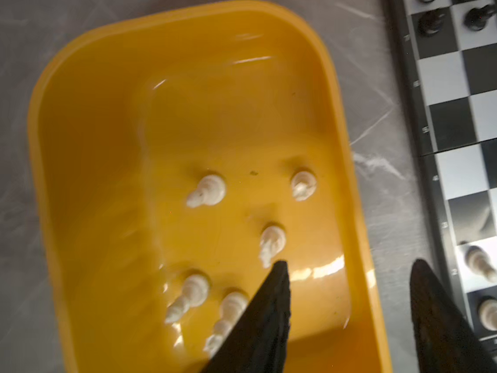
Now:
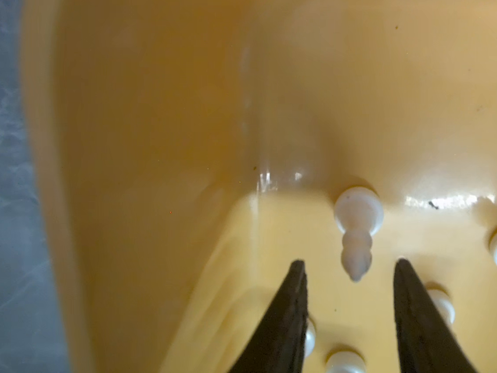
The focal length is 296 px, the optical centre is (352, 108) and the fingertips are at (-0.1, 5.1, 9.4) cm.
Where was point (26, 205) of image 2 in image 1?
[17, 258]
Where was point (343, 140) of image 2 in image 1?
[192, 151]
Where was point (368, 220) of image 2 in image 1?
[218, 192]
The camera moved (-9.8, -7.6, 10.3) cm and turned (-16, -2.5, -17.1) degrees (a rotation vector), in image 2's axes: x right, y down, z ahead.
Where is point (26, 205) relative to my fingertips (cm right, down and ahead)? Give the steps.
Same point in image 1: (17, 258)
Lens distortion: small
Corrected for the turn = (17, 258) rotated by (16, 2.5, 17.1) degrees = (46, 72)
Shift in y = 72 - 205 = -133 px
Pixels from centre = 72 - 108 = -36 px
Depth = (focal length × move down - pixels from centre × move ahead) / shift = (296 × (-7.6) - (-36) × 10.3) / (-133) = (-2249.6 - (-370.8)) / (-133) = -1878.8 / (-133) = 14.1 cm
Right of the camera ≈ -15.6 cm
Down from the camera ≈ 4.4 cm
Offset = (right, down, depth) - fingertips = (-15.6, 4.4, 14.1) - (-0.1, 5.1, 9.4) = (-15.5, -0.7, 4.7) cm
Is that point where the fingertips would close? no
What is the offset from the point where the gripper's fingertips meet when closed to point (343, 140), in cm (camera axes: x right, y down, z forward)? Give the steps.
Same point in image 1: (192, 151)
Lens distortion: small
Corrected for the turn = (192, 151) rotated by (16, 2.5, 17.1) degrees = (212, 22)
Shift in x = 212 - 343 = -131 px
Pixels from centre = 212 - 352 = -140 px
Depth = (focal length × move right - pixels from centre × move ahead) / shift = (296 × (-9.8) - (-140) × 10.3) / (-131) = (-2900.8 - (-1442)) / (-131) = -1458.8 / (-131) = 11.1 cm
Right of the camera = (x - centre x) × depth / focal length = (343 - 352) × 11.1 / 296 = -0.3 cm
Down from the camera = (y - centre y) × depth / focal length = (140 - 108) × 11.1 / 296 = 1.2 cm
Offset = (right, down, depth) - fingertips = (-0.3, 1.2, 11.1) - (-0.1, 5.1, 9.4) = (-0.2, -3.9, 1.7) cm
Is that point where the fingertips would close? no
